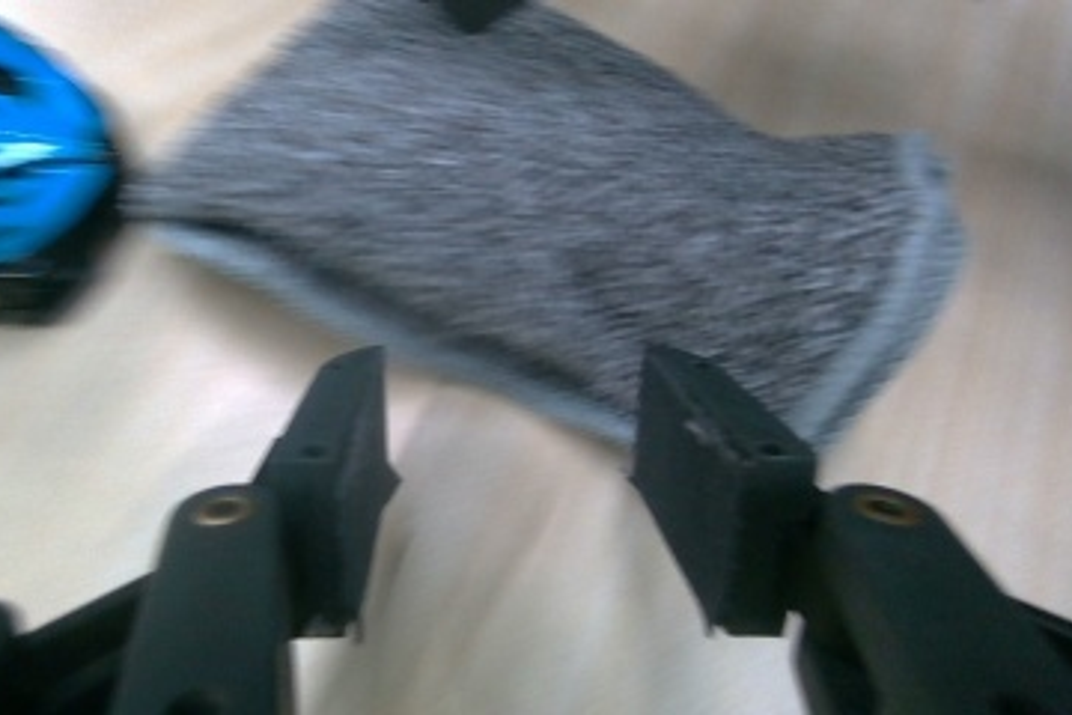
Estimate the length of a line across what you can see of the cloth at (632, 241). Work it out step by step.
True size ≈ 16.5 cm
Endpoints: (227, 103), (917, 339)
Apparent size = sqrt((917 - 227)^2 + (339 - 103)^2) = 729 px
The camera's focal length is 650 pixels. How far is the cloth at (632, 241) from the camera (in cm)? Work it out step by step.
Distance = focal length * true size / apparent size = 650 * 16.5 / 729 = 14.7 cm
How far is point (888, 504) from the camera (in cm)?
6.7
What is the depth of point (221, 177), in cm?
12.1
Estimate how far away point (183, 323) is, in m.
0.14
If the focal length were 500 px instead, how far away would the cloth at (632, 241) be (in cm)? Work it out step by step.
Distance = focal length * true size / apparent size = 500 * 16.5 / 729 = 11.3 cm
